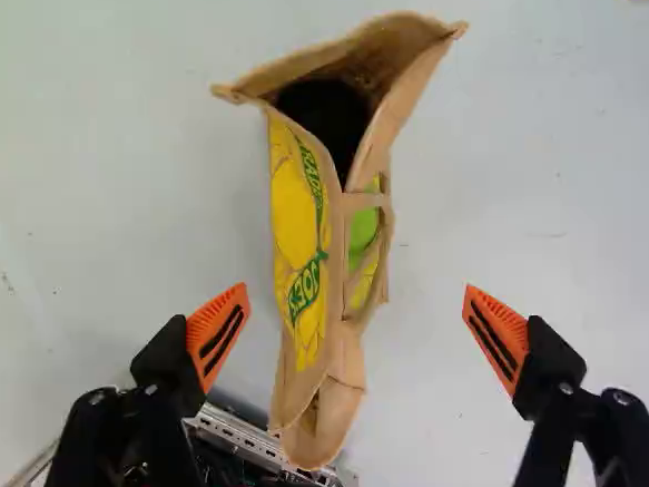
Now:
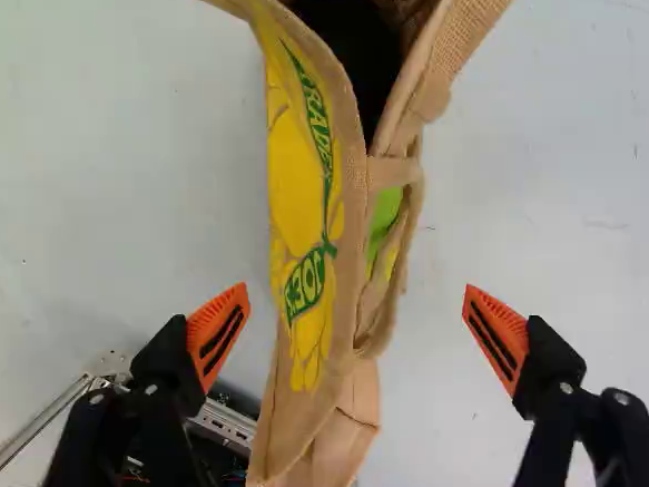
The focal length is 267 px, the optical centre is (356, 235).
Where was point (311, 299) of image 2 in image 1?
[310, 298]
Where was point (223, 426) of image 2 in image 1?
[232, 434]
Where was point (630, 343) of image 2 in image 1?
[589, 336]
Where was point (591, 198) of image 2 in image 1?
[531, 214]
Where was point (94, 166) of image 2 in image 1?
[126, 208]
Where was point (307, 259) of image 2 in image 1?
[306, 269]
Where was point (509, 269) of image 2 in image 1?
[473, 275]
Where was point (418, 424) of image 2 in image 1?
[411, 426]
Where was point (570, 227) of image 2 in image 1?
[518, 238]
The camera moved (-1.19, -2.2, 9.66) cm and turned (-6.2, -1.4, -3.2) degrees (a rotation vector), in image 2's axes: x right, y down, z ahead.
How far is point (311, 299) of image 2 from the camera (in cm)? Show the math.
Match in image 1: (310, 298)
Lens distortion: small
With the camera's turn undone = (310, 298) rotated by (6.2, 1.4, 3.2) degrees = (315, 266)
Parallax in y = 266 − 299 = -33 px
Pixels from centre = 266 − 235 = 31 px
Depth = (focal length × move down − pixels from centre × move ahead) / parallax = (267 × (-2.2) − 31 × 9.66) / (-33) = (-587.4 − 299.46) / (-33) = -886.86 / (-33) = 26.9 cm
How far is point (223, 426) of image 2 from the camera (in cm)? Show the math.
Match in image 1: (232, 434)
Lens distortion: small
With the camera's turn undone = (232, 434) rotated by (6.2, 1.4, 3.2) degrees = (239, 384)
Parallax in y = 384 − 426 = -42 px
Pixels from centre = 384 − 235 = 149 px
Depth = (focal length × move down − pixels from centre × move ahead) / parallax = (267 × (-2.2) − 149 × 9.66) / (-42) = (-587.4 − 1439.34) / (-42) = -2026.74 / (-42) = 48.3 cm
